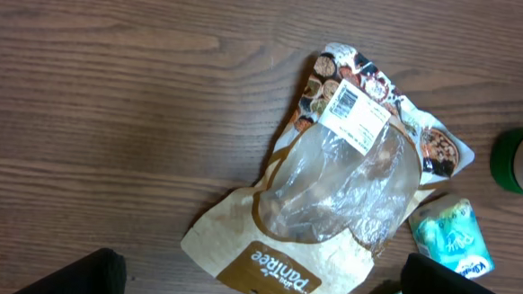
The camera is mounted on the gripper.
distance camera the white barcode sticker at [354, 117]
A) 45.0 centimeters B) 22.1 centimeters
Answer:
B
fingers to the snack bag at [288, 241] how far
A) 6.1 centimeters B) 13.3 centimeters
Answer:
B
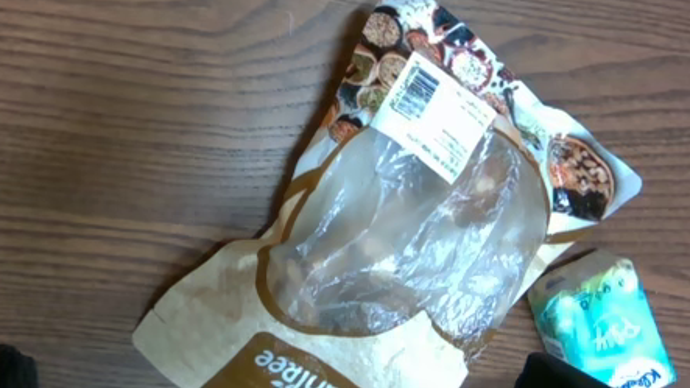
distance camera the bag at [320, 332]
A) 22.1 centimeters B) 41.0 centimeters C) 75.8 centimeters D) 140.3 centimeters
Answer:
A
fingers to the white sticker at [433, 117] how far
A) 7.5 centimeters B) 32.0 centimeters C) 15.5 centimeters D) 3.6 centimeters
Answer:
C
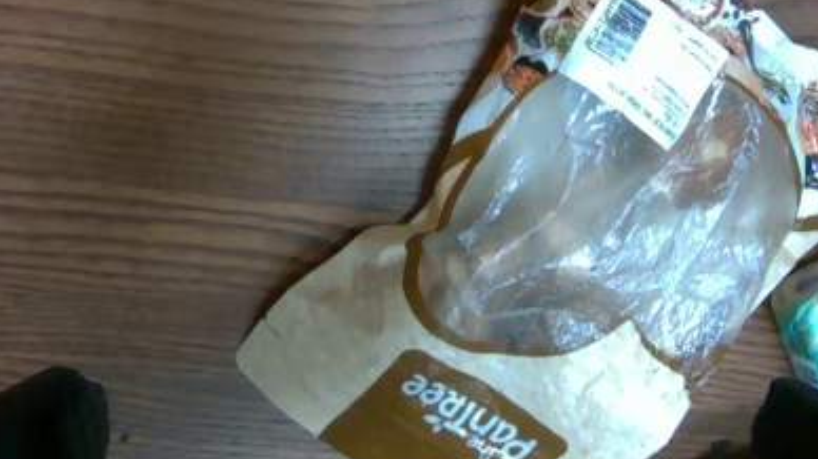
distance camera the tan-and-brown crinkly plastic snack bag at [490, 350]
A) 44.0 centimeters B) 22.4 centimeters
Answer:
B
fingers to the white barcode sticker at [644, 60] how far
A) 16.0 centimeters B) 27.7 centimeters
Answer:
A
